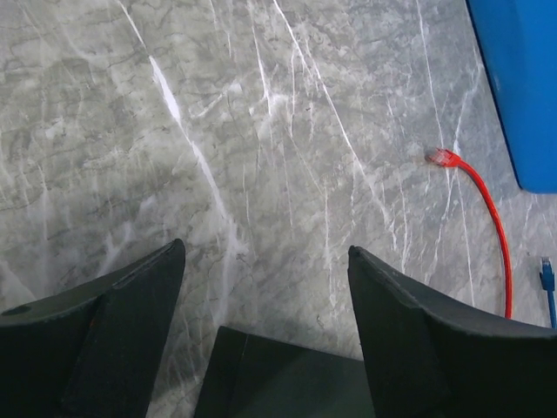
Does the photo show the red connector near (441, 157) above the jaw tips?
yes
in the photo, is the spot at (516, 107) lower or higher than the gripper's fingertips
higher
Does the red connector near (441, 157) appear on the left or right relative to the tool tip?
right
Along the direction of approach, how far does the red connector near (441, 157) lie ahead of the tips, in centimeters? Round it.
14
